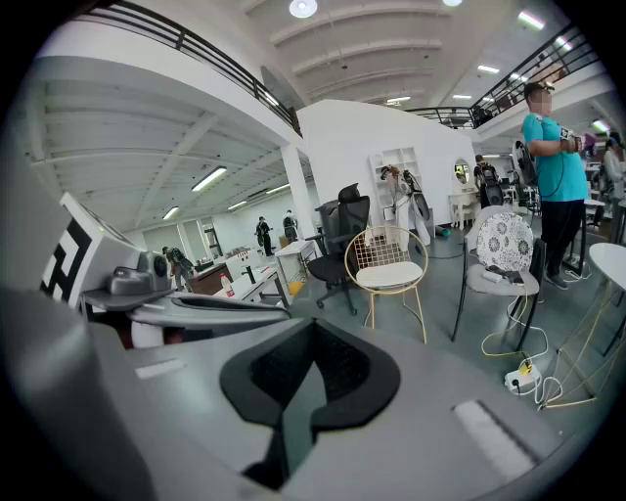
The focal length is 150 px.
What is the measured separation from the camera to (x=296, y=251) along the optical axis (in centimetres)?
218.8

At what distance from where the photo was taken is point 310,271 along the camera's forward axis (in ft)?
4.575

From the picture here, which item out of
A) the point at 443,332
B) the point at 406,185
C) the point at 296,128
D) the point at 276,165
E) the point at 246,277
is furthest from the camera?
the point at 276,165

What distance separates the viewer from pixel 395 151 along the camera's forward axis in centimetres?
250.3

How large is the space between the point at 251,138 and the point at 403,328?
3397mm

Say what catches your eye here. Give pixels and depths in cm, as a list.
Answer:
- cushion (388, 276): 82.3 cm

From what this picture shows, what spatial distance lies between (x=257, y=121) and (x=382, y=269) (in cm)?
226.5

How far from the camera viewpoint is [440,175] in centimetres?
236.1

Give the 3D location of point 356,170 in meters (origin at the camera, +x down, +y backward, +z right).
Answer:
(-1.671, -2.953, 0.898)

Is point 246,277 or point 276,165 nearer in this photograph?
point 246,277

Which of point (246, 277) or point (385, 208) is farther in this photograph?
point (385, 208)

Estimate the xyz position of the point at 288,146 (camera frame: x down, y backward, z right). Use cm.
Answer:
(-187.6, -240.9, -50.8)

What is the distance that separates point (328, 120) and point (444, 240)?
3.521m

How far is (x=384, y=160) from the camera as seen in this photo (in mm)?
2630

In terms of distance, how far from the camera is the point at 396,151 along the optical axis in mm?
2496

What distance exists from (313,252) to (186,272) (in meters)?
2.600

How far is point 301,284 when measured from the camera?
2.197m

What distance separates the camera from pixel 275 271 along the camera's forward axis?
61.82 inches
